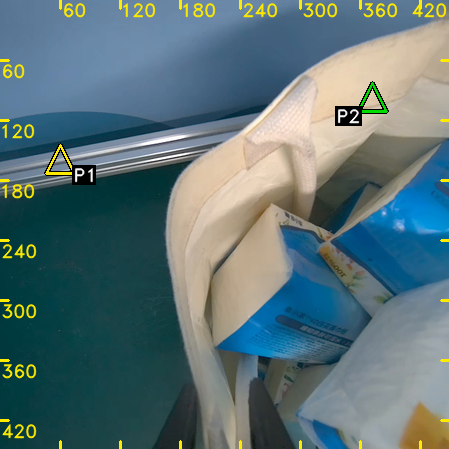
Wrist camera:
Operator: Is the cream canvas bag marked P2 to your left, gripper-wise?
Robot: No
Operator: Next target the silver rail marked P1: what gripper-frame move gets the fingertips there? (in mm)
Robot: Left 229 mm, up 13 mm and forward 300 mm
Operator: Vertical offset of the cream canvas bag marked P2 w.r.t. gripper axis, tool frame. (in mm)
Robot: Up 88 mm
